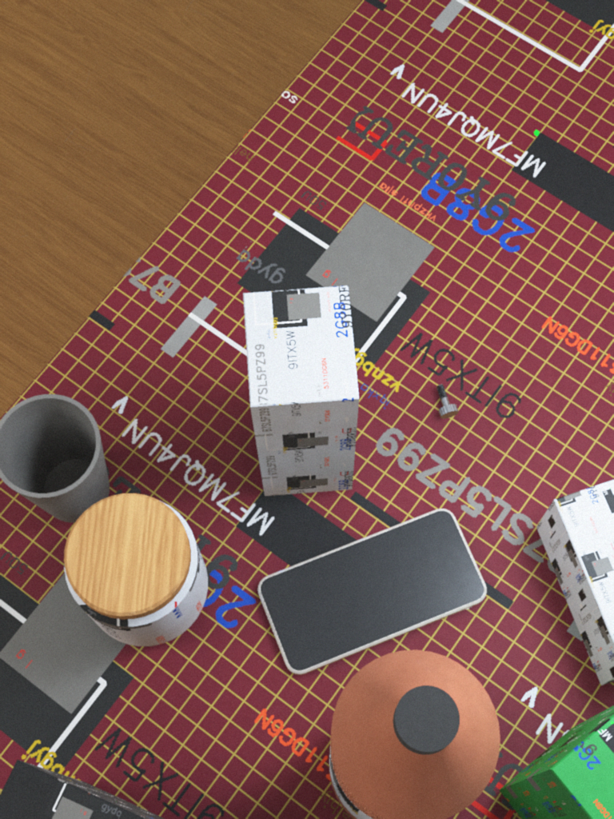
Out of the bottle at pixel 412,738 and the surface at 146,407, which one is the farther away?
The surface at 146,407.
From where this photo was taken, how far away is the surface at 7,695?
88.4 cm.
What's the range from the camera to the bolt at pixel 447,407?
93.9 cm.
If I'm looking through this camera, how far away is the cup at pixel 53,455?
92.4 cm.
Between the box at pixel 302,388 and the bottle at pixel 412,738, what's the distance?
25.1 cm.
